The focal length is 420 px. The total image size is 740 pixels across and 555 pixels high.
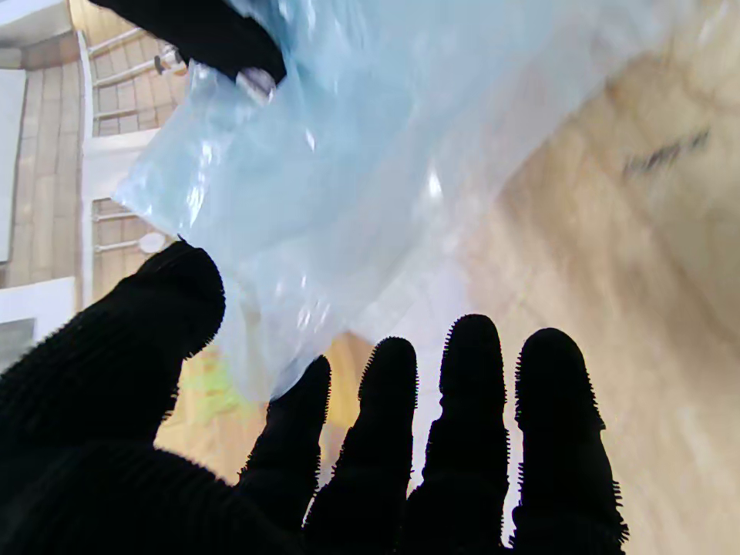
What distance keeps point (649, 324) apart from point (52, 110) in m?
0.773

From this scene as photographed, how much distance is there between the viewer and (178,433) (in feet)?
1.426

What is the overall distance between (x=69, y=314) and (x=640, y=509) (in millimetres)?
562

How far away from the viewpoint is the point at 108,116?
1.991 feet

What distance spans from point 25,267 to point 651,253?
0.626 m

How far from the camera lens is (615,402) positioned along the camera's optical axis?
232 millimetres

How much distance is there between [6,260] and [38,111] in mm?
252

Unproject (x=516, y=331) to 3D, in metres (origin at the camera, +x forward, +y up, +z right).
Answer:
(0.363, -0.046, 0.123)

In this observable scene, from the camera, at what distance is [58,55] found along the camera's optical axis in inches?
25.59

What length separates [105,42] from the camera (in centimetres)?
65.2

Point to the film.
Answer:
[356,153]

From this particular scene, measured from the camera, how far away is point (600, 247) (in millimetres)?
213

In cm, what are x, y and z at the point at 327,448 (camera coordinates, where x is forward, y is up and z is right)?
(44.7, -18.4, -4.6)

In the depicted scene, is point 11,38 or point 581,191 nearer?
point 581,191

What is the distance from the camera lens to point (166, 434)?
433 millimetres

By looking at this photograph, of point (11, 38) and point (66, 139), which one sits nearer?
point (66, 139)

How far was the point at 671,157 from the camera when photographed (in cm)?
15.8

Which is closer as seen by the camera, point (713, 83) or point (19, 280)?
point (713, 83)
